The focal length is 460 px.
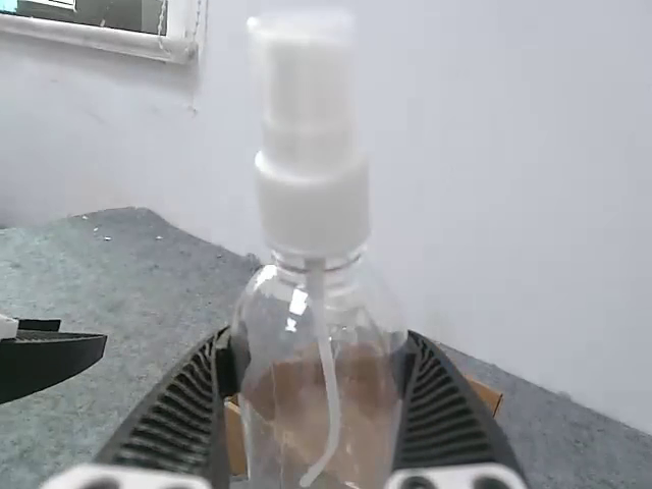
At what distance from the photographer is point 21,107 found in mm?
878

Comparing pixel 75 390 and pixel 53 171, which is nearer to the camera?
pixel 75 390

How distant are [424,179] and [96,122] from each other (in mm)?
581

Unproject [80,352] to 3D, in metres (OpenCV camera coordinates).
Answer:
(-0.115, 0.049, 0.208)

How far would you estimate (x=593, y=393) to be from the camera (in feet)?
1.45

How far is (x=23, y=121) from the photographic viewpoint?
0.89 meters

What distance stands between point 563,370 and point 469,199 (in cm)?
19.1

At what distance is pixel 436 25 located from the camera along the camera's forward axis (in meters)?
0.44

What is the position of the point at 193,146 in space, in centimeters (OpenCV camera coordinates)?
(-20.4, -14.2, 65.8)

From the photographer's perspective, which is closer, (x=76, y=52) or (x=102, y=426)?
(x=102, y=426)

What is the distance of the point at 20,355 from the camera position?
188mm

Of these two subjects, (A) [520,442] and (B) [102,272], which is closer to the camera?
(A) [520,442]

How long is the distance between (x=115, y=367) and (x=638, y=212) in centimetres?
45.9

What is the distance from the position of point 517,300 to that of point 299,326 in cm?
40.1

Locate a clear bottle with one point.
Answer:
(311, 376)

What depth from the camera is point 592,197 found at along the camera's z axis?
0.40m

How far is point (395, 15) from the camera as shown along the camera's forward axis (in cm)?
46.3

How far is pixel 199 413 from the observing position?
90 mm
